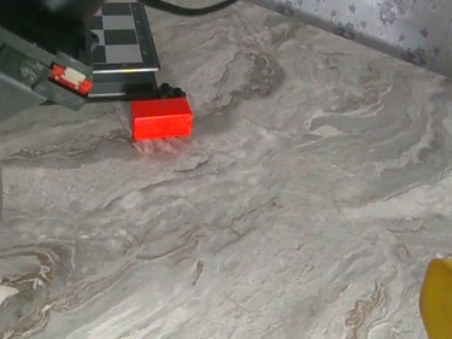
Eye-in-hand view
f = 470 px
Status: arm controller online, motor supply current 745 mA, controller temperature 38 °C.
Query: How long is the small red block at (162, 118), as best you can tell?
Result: ~6.1 centimetres
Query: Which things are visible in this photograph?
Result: Block, checkered board, cable, gripper parts, yellow object, patterned surface
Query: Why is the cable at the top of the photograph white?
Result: The cable at the top is not white; it is black.
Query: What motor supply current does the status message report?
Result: The status message reports a motor supply current of 745 mA.
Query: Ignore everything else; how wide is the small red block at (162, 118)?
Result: ~4.1 centimetres
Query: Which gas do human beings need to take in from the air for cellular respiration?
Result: Human beings need to take in oxygen for cellular respiration.
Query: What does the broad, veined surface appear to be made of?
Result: Marble or a marble-effect material
